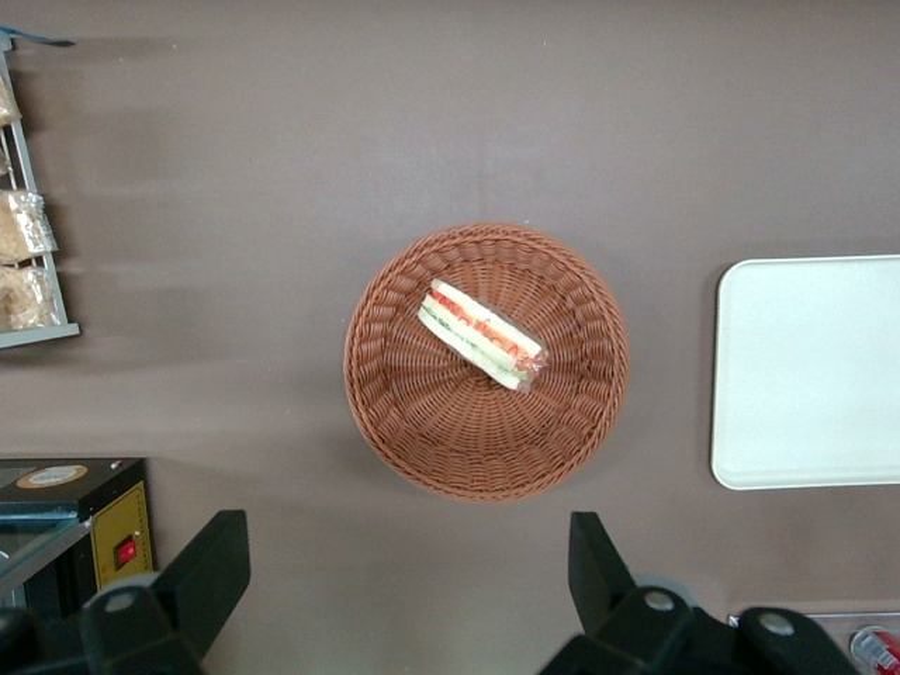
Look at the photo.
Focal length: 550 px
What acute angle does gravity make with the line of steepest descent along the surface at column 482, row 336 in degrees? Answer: 49 deg
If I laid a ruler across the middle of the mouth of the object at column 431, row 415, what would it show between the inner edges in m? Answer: 0.274 metres
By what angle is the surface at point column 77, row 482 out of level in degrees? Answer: 89 deg
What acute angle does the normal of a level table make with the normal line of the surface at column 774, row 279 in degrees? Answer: 0 deg
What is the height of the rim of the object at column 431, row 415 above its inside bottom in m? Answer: 0.048 metres
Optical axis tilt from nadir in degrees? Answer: 8 deg
